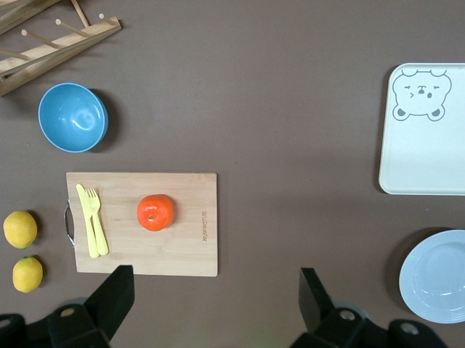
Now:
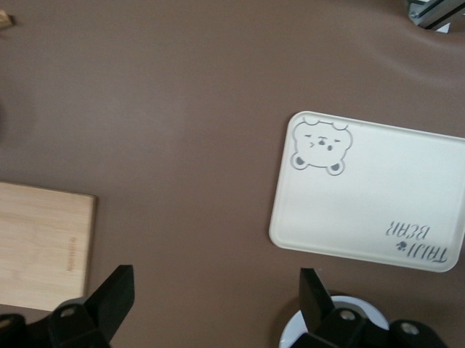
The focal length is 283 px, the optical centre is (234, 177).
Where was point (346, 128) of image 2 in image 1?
[445, 73]
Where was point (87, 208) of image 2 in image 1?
[213, 184]
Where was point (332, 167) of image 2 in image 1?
[433, 113]
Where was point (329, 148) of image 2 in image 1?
[429, 95]
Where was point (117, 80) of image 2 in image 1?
[222, 63]
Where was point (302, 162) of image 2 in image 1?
[403, 113]
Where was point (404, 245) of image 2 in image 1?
out of view
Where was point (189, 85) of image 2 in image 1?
[289, 57]
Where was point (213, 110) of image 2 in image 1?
[314, 77]
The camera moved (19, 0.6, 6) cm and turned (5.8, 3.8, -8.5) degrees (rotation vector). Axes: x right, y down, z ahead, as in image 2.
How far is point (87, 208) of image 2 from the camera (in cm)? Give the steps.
Same point in image 1: (213, 184)
Lens distortion: small
Corrected for the turn = (213, 184) rotated by (-5.8, -3.8, 8.5) degrees = (191, 208)
Shift in x = 191 - 87 = 104 px
Pixels from centre = 191 - 234 = -43 px
Depth = (focal length * move right - pixels from centre * move ahead) / shift = (283 * 19 - (-43) * 6) / 104 = (5377 - (-258)) / 104 = 5635 / 104 = 54.2 cm
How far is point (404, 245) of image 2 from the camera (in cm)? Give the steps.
Same point in image 1: out of view, so can't triangulate
Depth ~ 55.8 cm
